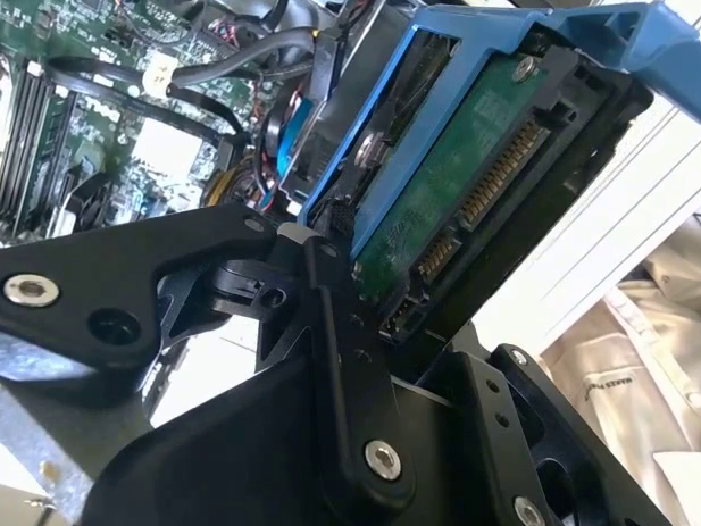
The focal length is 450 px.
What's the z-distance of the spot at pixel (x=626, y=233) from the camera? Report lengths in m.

Looks like 0.435 m.

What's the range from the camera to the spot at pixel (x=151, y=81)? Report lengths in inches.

It's 9.0 in away.

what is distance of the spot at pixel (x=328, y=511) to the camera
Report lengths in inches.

2.4 in, roughly.

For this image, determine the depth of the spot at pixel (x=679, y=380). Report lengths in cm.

About 56.7 cm.

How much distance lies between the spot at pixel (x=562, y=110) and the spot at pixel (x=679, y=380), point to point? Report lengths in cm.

Approximately 63.9 cm.

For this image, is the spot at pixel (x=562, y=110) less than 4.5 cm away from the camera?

No

